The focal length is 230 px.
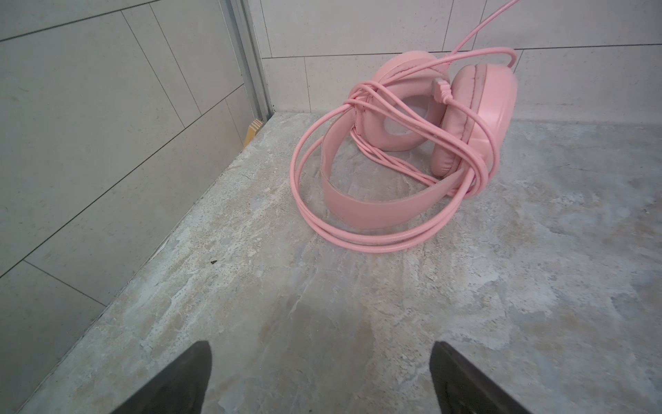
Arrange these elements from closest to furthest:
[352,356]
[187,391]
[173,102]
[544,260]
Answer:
[187,391] → [352,356] → [544,260] → [173,102]

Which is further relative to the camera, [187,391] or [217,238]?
[217,238]

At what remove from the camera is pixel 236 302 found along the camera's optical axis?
197mm

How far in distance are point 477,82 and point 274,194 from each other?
221 millimetres

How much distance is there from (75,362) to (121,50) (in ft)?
0.923

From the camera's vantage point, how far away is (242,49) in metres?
0.389

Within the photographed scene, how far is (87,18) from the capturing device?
0.220 meters

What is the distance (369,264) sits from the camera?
206 mm

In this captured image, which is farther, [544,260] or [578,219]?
[578,219]

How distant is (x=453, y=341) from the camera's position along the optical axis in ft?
0.525

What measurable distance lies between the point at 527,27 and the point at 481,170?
0.242 meters

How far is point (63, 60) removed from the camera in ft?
0.683

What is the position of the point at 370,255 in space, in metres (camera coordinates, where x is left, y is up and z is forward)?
(-0.046, -0.031, 0.211)

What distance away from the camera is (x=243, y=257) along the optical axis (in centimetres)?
22.6

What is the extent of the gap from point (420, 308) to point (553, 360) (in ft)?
0.265

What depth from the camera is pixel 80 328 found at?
0.242m

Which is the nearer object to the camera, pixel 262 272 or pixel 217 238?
pixel 262 272

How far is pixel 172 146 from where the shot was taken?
0.314 meters

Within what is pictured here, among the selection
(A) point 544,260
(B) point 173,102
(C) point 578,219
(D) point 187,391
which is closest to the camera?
(D) point 187,391

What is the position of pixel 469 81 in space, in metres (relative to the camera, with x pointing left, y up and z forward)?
(-0.127, 0.110, 0.197)

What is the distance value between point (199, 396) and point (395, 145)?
296 millimetres

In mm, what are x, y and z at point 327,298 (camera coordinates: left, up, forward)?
(-6, -61, 190)

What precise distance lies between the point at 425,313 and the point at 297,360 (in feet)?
0.327
